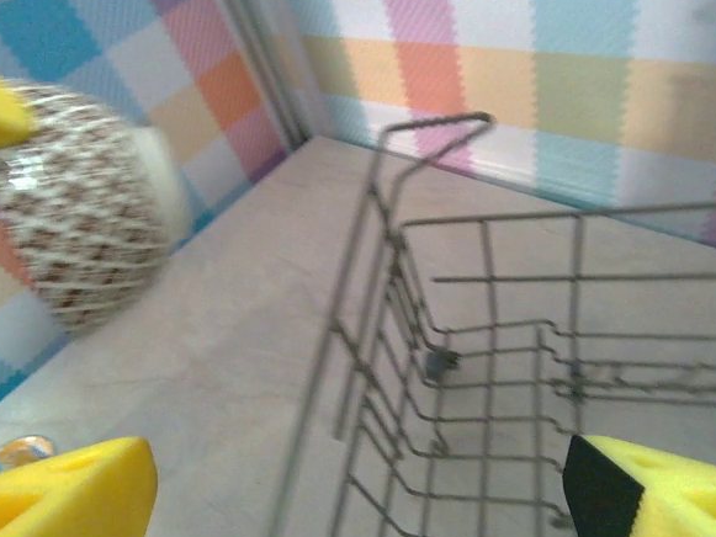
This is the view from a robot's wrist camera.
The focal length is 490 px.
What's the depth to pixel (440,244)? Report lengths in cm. 56.0
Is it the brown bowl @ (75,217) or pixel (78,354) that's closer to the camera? brown bowl @ (75,217)
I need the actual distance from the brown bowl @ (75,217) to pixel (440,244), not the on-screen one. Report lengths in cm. 43.5
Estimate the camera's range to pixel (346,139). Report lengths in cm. 77.2
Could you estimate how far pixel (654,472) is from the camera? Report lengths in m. 0.073
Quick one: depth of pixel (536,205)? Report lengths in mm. 560
